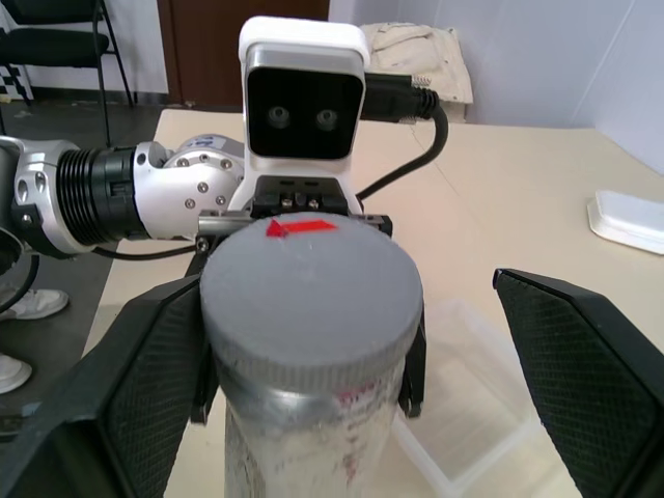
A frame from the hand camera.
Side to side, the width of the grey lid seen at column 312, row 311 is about 4.6 centimetres.
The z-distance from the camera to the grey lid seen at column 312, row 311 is 8.2 centimetres.
